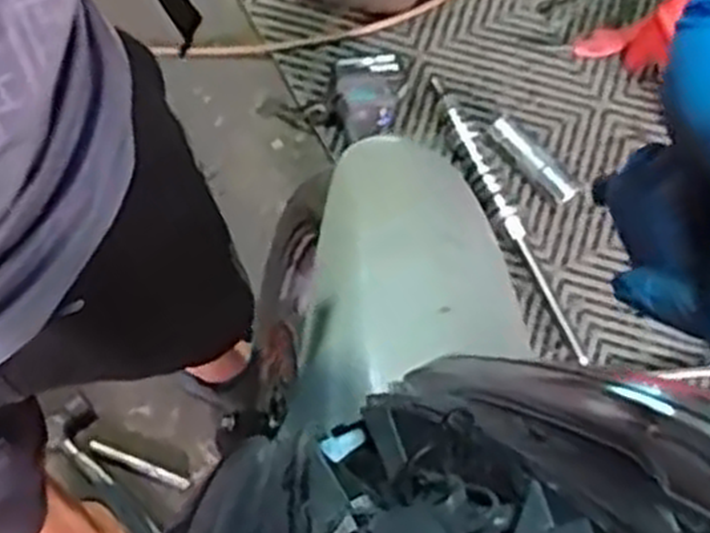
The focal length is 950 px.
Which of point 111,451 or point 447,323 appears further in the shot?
point 111,451

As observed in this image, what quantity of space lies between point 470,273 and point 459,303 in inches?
1.13

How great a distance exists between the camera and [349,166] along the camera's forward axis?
74.6cm

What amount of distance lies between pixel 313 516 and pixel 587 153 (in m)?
1.151

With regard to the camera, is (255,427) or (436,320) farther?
(255,427)

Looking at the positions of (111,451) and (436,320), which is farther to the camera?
(111,451)

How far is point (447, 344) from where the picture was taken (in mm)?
607

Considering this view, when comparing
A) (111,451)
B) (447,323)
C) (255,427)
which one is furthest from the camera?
(111,451)

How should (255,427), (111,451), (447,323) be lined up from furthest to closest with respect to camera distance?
1. (111,451)
2. (255,427)
3. (447,323)

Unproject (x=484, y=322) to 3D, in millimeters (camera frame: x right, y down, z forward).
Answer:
(83, 37, 615)

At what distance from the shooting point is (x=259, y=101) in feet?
5.008

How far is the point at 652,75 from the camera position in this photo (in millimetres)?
1514

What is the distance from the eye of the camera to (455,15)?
1561 mm

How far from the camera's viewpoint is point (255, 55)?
1.537 meters

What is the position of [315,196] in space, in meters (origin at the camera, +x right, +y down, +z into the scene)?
(-0.040, -0.069, 0.954)

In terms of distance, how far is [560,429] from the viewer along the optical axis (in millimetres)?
450

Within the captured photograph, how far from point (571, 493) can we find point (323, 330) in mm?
278

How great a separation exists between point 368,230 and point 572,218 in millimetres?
801

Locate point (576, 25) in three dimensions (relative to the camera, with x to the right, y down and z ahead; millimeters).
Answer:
(349, -378, 1565)

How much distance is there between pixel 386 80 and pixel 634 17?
1.368 feet

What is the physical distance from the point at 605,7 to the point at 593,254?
0.429 m

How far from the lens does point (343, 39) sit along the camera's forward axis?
1534 mm

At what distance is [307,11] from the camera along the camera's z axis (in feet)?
5.058
